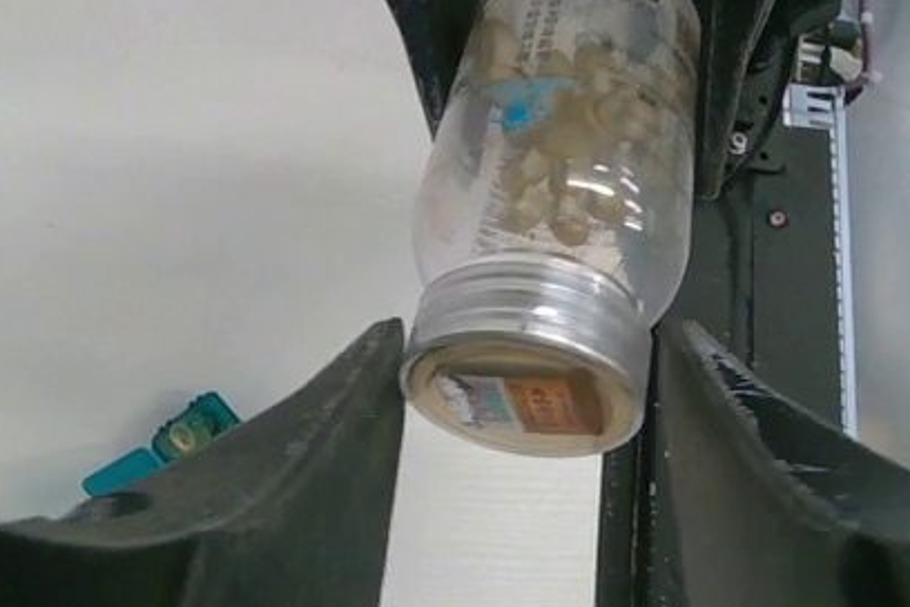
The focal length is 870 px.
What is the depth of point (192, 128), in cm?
49.9
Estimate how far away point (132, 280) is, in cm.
46.8
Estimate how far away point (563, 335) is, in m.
0.13
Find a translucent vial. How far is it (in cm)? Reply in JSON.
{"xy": [556, 193], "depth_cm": 14.2}
